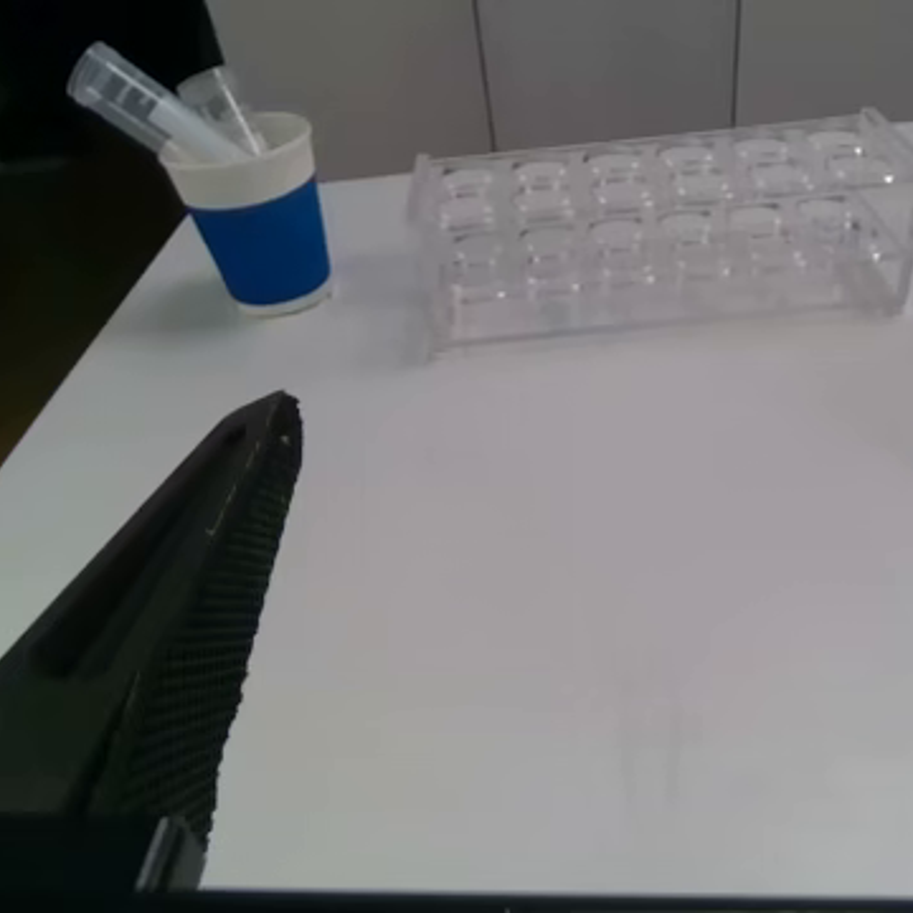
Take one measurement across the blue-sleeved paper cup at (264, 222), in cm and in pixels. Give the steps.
Real span ≈ 8.6 cm
Opposite edges: (243, 162), (295, 310)
Span in the image = √((295 − 243)² + (310 − 162)²) = 157 px
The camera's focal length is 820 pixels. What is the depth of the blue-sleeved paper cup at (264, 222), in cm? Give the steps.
Distance from the camera = focal length × real span / span in the image = 820 × 8.6 / 157 = 44.9 cm
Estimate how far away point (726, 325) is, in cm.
41.2
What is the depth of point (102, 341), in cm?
46.5
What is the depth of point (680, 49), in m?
1.277
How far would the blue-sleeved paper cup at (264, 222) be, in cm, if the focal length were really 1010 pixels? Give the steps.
Distance from the camera = focal length × real span / span in the image = 1010 × 8.6 / 157 = 55.3 cm
